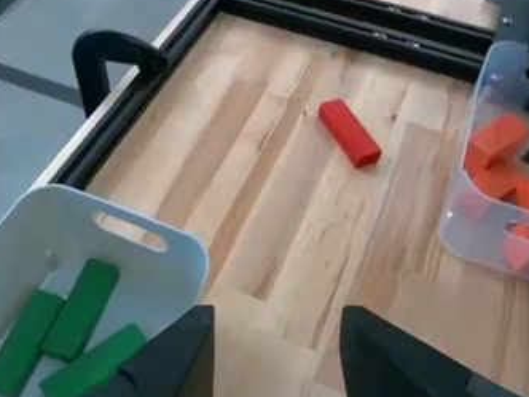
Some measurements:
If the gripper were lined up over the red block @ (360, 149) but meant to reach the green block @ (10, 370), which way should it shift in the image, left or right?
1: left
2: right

1: left

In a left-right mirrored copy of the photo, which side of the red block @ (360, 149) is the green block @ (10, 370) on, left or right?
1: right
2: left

1: right

